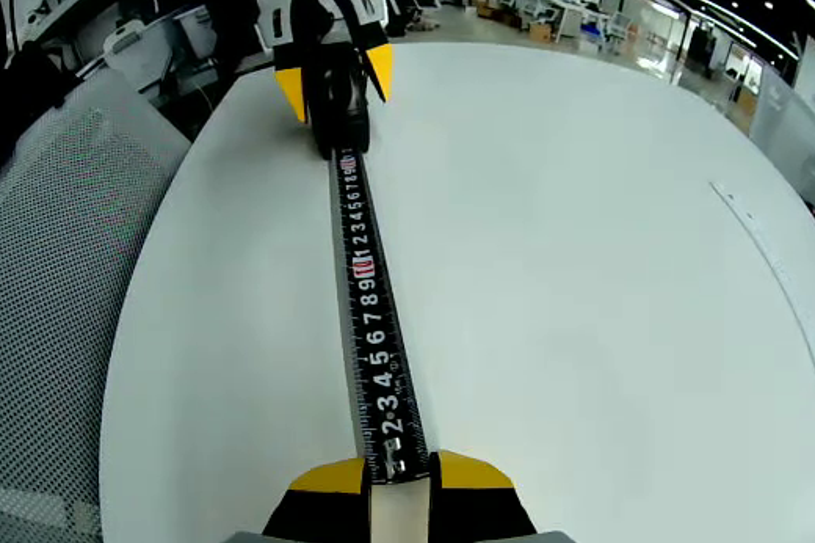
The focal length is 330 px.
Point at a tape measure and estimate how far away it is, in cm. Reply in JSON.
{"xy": [395, 451], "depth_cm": 11.6}
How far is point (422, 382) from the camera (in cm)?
14.3
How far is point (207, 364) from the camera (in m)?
0.150
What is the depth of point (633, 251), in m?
0.176
